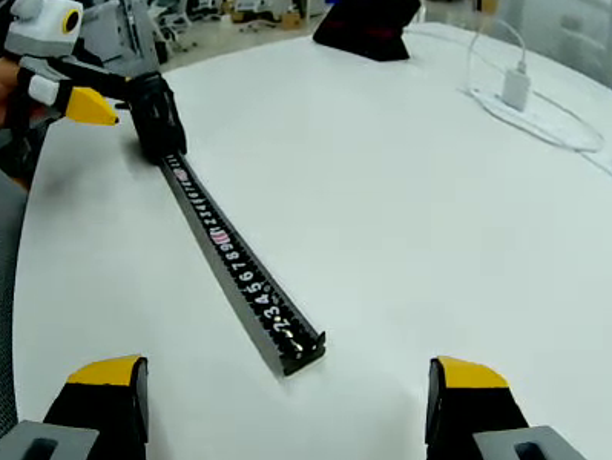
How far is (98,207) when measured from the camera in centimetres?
25.1

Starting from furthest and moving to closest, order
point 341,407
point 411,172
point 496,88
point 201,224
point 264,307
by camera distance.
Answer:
point 496,88
point 411,172
point 201,224
point 264,307
point 341,407

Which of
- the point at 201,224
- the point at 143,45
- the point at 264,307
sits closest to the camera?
the point at 264,307

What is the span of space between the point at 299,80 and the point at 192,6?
5605mm

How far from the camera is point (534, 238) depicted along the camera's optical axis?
20.2 cm

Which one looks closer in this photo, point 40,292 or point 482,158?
point 40,292

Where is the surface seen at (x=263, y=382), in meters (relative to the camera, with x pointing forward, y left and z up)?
(0.152, 0.021, -0.078)

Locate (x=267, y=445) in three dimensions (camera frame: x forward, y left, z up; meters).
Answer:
(0.129, 0.016, -0.103)

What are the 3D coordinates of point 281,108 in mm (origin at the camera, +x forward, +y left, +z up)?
(359, 28, 142)

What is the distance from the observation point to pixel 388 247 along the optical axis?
20.8 cm

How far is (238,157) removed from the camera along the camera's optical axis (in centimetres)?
29.0

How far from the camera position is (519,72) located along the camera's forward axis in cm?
33.3

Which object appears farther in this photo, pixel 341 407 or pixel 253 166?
pixel 253 166

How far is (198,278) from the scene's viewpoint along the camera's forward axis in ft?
0.651

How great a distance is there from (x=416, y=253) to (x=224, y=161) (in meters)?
0.186

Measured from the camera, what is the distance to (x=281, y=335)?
0.160 m

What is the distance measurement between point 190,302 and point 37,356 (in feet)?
0.399

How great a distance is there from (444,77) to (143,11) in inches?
38.81

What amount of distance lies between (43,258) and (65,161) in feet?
0.659

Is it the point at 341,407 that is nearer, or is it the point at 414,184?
the point at 341,407

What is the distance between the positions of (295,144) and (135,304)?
7.84 inches

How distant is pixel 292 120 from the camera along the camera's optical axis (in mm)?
333

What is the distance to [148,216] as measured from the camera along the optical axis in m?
0.241
